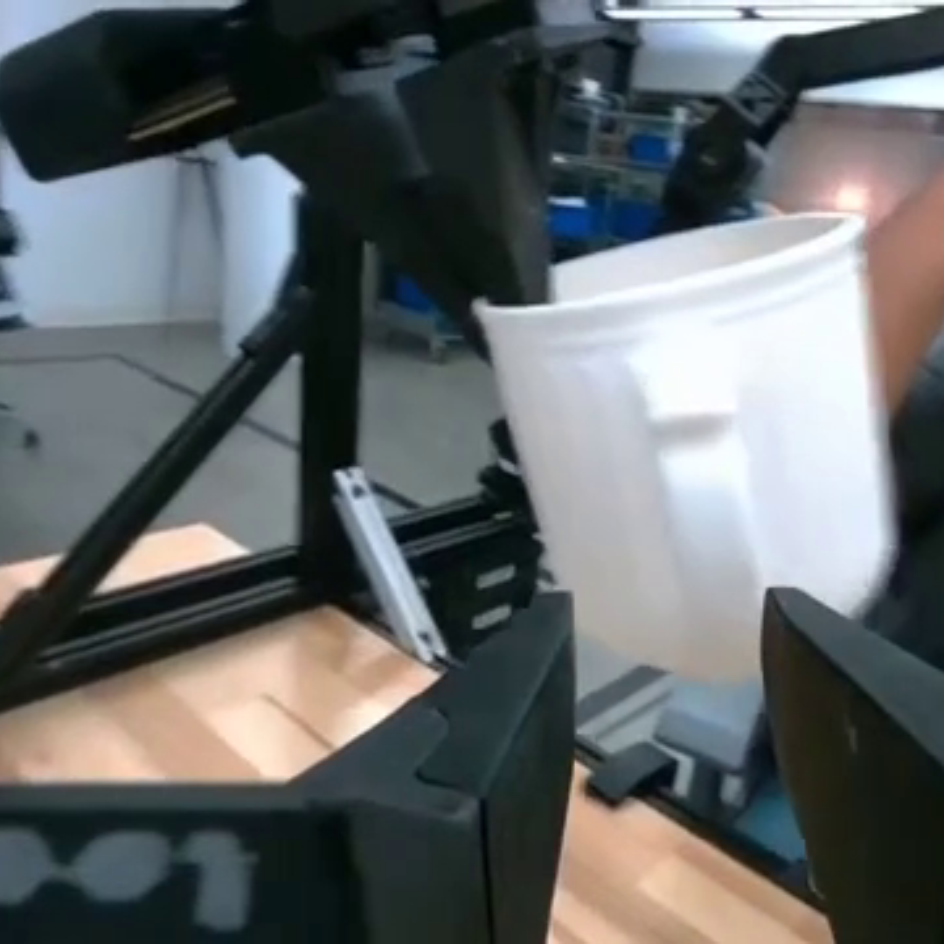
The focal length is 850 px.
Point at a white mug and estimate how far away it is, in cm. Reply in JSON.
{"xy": [690, 384], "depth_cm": 15.5}
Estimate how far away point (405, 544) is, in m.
0.72
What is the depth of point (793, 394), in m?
0.16
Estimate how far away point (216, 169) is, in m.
4.35
